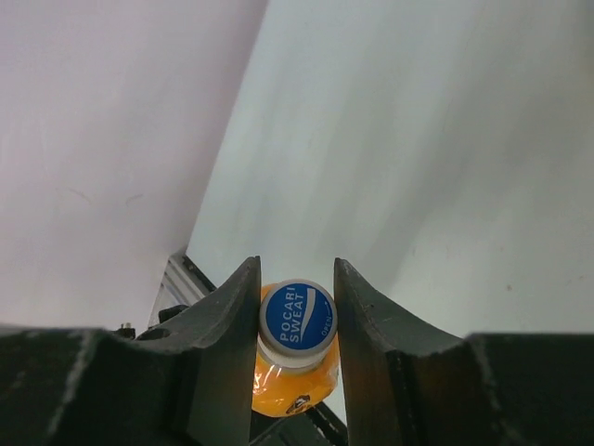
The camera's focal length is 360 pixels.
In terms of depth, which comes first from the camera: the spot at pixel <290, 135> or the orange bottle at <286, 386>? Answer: The orange bottle at <286, 386>.
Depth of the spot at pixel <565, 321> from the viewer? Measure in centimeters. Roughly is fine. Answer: About 31 centimeters.
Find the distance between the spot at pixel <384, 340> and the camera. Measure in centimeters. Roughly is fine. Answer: About 7 centimeters.
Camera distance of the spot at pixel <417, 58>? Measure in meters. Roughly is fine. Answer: About 0.45 meters.
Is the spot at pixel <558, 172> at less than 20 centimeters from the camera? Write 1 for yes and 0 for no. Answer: 0
